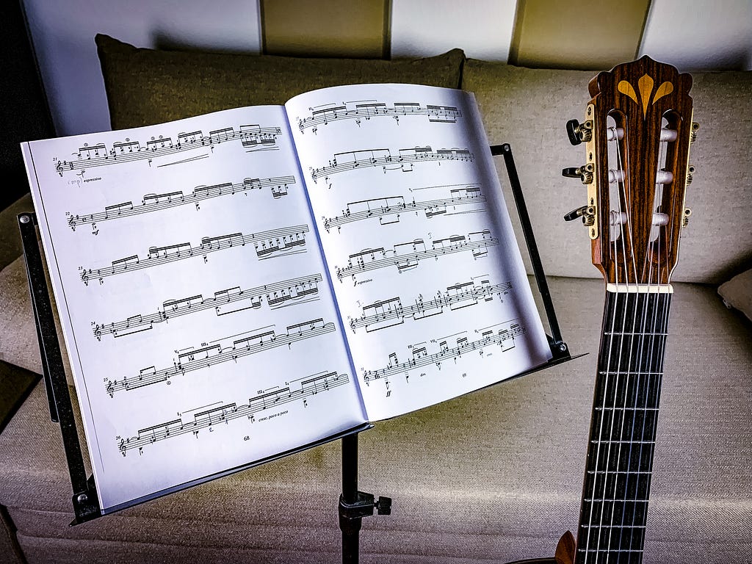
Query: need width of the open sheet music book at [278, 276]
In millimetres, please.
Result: Best guess: 395 mm.
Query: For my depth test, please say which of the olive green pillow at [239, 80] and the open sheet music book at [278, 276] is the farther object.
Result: The more distant is the olive green pillow.
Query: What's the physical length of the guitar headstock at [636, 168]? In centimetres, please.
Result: Roughly 20.7 cm.
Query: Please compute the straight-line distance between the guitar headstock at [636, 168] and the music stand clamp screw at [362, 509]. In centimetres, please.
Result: It's about 41.3 cm.
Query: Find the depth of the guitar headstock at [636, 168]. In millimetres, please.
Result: It's roughly 647 mm from the lens.
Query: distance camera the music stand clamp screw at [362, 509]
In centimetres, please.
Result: Estimated at 69.7 cm.
